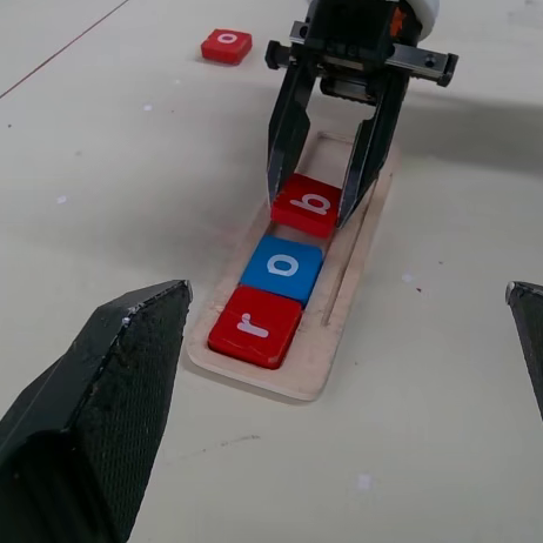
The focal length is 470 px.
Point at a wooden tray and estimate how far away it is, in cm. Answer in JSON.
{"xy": [301, 377], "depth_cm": 17.9}
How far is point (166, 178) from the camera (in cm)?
24.9
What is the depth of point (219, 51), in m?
0.326
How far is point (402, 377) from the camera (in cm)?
18.4
